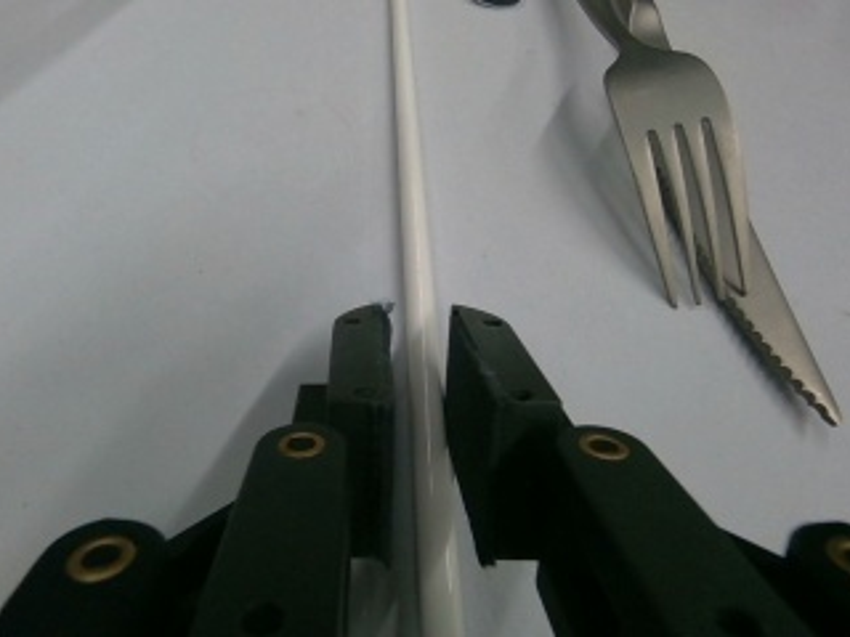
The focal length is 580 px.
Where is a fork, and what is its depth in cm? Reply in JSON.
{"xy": [673, 118], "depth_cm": 12.7}
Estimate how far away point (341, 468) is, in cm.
6.5
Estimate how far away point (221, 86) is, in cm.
14.7
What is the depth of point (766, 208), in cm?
15.1
